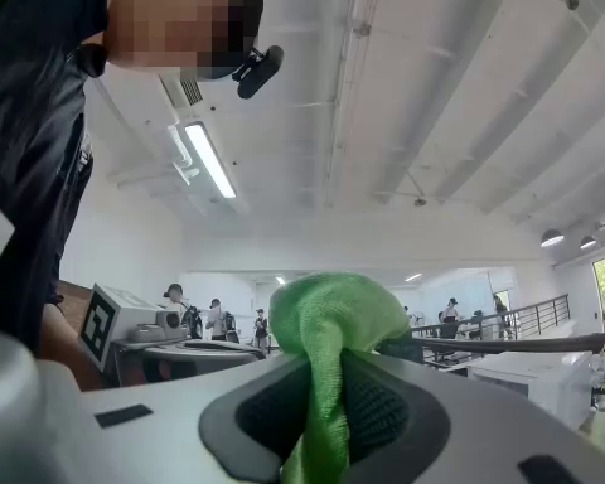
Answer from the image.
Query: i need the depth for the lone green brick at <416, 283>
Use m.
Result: no lone green brick in this image
